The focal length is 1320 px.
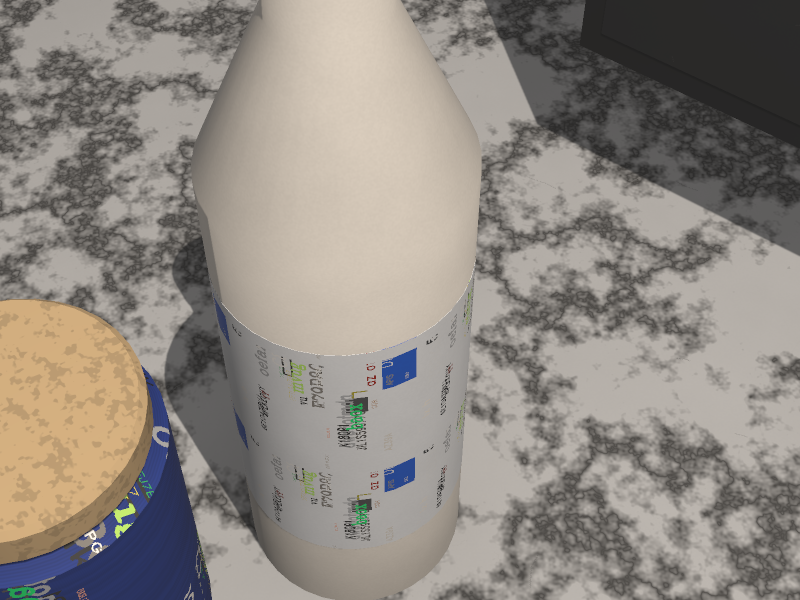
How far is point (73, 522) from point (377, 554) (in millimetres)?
129

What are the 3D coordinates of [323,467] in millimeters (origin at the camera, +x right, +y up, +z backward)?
(-23, -50, -398)

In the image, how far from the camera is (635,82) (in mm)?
634

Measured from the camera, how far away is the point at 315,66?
29.8 cm

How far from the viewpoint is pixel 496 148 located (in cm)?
60.7

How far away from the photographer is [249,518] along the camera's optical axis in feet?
1.608

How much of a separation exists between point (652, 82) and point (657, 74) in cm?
11.9

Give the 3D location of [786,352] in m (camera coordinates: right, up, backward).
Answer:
(0.156, -0.021, -0.536)

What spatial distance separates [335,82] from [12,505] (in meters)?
0.140

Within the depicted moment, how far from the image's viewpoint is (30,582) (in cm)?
35.0

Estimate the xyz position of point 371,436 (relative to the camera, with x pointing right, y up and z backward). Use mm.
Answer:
(-8, -40, -385)

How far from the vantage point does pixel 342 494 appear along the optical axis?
410mm

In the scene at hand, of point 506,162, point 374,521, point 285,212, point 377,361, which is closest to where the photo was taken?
point 285,212

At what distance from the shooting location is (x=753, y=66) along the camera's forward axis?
0.485 metres

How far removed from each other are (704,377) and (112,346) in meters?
0.256

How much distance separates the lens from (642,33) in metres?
0.508

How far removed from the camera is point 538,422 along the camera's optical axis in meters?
0.516

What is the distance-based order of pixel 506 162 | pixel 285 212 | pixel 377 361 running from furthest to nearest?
pixel 506 162
pixel 377 361
pixel 285 212

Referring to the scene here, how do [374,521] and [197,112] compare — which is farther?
[197,112]

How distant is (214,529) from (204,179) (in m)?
0.193

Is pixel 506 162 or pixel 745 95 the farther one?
pixel 506 162

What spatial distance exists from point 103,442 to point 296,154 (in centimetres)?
10.1
